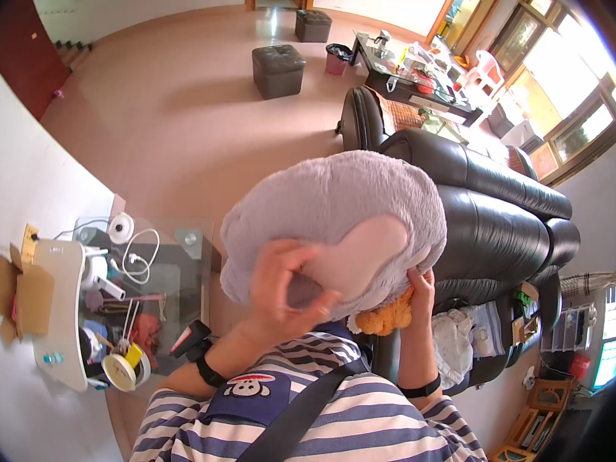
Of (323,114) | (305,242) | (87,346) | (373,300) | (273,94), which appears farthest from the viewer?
(323,114)

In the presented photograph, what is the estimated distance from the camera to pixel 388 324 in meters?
0.343

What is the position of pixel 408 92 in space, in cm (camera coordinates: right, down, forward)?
(98.8, -130.3, 182.0)

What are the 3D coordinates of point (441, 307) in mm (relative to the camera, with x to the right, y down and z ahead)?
(627, 351, 934)

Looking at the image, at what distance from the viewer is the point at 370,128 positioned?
1132mm

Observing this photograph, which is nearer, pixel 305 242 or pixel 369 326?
pixel 305 242

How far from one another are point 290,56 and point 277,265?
71.55 inches

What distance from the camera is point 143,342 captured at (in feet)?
2.436

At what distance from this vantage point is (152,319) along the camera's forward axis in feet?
2.785

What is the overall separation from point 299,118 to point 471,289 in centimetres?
172.0

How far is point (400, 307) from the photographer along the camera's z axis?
34.5cm

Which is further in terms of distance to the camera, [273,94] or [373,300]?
[273,94]

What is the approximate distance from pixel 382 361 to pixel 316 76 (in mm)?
2233

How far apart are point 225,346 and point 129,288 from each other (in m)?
0.916

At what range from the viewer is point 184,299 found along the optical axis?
1905mm

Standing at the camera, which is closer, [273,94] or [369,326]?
[369,326]

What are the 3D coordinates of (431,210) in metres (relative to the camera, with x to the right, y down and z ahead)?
(0.157, -0.025, 0.270)

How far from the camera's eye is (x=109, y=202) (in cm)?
105.5

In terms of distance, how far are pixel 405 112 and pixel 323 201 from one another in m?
1.504

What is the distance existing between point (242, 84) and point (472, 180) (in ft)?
6.109

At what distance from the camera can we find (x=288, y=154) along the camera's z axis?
1707 millimetres

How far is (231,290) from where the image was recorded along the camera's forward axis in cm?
35.6

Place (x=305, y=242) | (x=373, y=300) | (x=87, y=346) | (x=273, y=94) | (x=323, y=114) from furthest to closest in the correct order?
(x=323, y=114)
(x=273, y=94)
(x=87, y=346)
(x=373, y=300)
(x=305, y=242)
